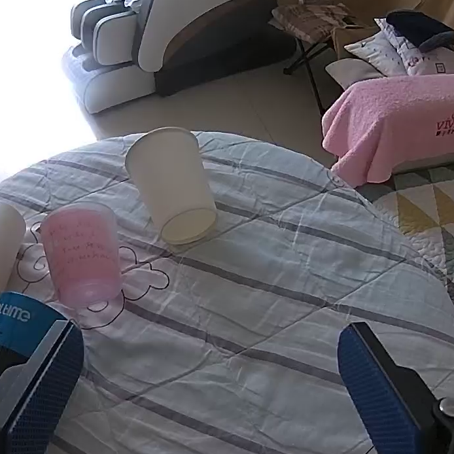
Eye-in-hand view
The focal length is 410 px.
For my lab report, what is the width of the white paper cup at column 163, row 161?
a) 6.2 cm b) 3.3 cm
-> a)
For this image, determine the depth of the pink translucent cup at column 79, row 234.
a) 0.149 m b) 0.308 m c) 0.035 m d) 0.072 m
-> b)
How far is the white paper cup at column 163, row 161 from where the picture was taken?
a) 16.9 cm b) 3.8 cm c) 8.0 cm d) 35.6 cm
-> d)
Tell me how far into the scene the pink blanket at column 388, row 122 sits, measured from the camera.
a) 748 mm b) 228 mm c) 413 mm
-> a)
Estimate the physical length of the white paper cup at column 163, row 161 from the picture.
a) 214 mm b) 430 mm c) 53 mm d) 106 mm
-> d)
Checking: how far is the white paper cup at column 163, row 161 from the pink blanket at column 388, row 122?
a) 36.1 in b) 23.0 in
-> b)
